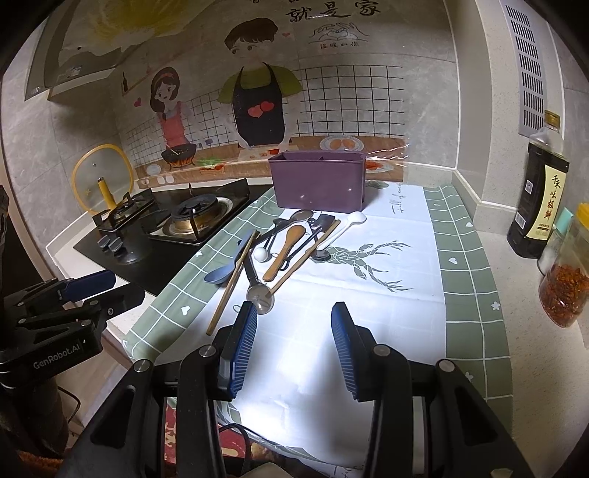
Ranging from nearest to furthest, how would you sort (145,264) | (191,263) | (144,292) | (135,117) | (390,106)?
1. (144,292)
2. (191,263)
3. (145,264)
4. (390,106)
5. (135,117)

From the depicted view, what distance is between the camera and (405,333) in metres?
0.21

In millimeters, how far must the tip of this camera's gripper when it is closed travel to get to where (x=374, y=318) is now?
142

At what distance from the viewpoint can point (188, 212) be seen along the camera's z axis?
1.524ft

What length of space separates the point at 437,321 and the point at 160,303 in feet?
1.18

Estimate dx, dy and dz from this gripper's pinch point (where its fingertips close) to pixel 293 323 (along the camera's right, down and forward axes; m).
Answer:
(-0.002, 0.046, 0.116)

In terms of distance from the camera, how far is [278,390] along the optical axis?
0.18m

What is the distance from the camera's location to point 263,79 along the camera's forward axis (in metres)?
0.49

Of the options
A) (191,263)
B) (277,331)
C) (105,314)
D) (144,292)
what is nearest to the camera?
(105,314)

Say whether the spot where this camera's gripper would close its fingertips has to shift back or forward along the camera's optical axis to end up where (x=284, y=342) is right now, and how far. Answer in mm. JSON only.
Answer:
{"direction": "forward", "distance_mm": 97}

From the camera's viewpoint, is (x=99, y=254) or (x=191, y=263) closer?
(x=191, y=263)

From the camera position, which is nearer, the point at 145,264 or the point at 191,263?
the point at 191,263

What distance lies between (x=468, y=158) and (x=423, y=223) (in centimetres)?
20.9

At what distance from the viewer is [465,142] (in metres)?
0.36

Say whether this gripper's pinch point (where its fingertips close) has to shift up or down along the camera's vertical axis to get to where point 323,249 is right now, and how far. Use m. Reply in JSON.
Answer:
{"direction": "up", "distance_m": 0.037}

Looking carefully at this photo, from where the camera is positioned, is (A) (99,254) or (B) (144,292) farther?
(A) (99,254)

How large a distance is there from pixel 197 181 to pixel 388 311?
786 millimetres

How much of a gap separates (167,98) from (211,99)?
22.3 cm

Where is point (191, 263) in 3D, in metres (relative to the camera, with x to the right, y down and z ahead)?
(-0.163, 0.023, 0.335)

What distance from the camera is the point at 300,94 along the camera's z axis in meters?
0.49

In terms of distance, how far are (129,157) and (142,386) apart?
1228 mm

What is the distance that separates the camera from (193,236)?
0.41 m

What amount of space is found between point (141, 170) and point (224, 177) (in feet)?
1.81

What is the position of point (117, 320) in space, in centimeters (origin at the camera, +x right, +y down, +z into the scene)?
(-28.2, 11.3, 26.9)

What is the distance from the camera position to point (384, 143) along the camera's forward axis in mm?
493

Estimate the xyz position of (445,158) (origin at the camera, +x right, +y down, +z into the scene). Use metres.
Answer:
(0.385, -0.232, 0.444)

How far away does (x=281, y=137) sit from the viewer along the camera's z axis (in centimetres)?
58.4
